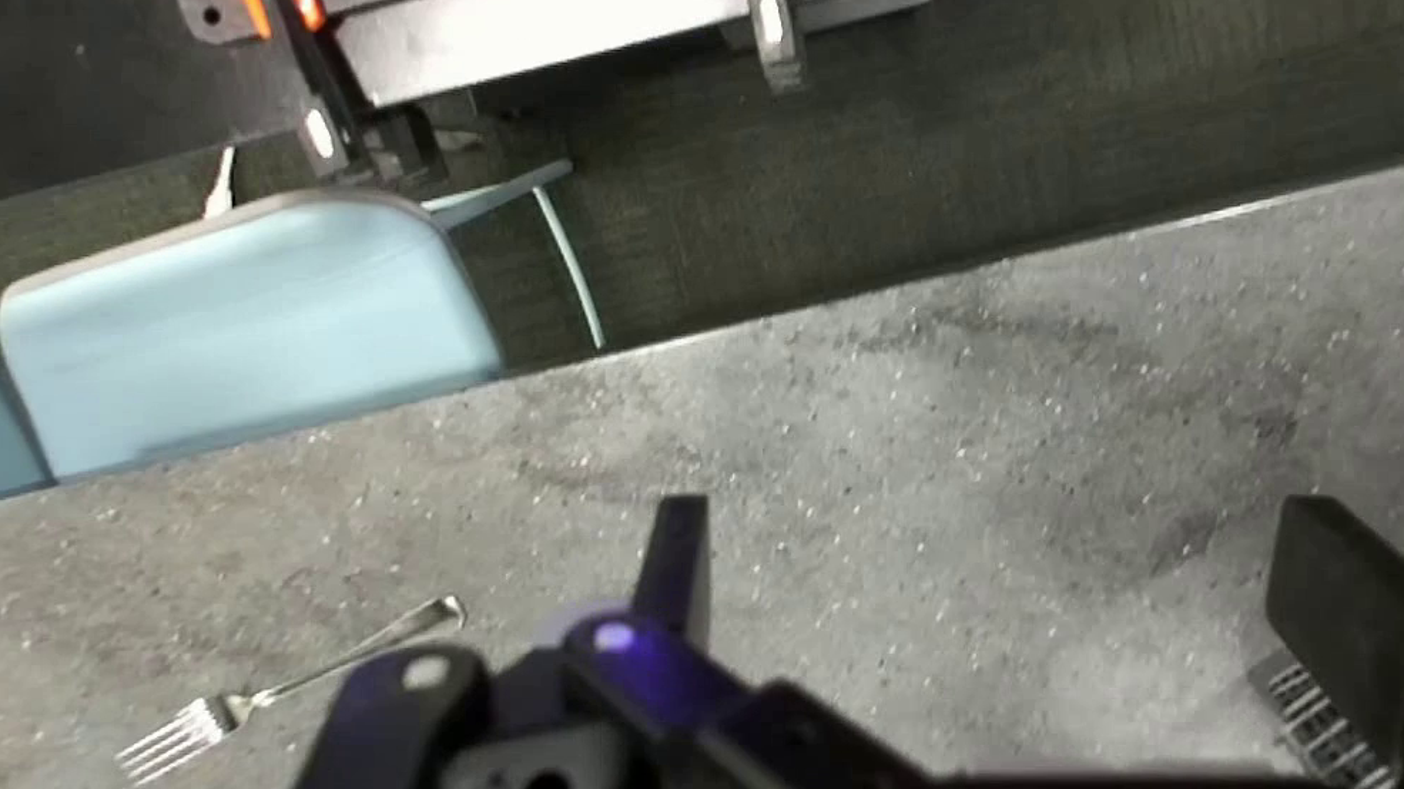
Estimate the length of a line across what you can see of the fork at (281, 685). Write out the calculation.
True size ≈ 21.1 cm
Opposite edges: (120, 766), (458, 598)
Size in the image = √((458 - 120)² + (766 - 598)²) = 377 px
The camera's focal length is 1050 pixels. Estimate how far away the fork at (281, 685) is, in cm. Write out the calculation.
Depth = focal length · true size / size in the image = 1050 · 21.1 / 377 = 58.8 cm
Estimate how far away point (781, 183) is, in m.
1.338
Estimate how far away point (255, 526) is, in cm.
53.7
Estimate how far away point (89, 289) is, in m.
0.817
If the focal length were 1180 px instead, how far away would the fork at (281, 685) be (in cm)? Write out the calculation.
Depth = focal length · true size / size in the image = 1180 · 21.1 / 377 = 66.0 cm
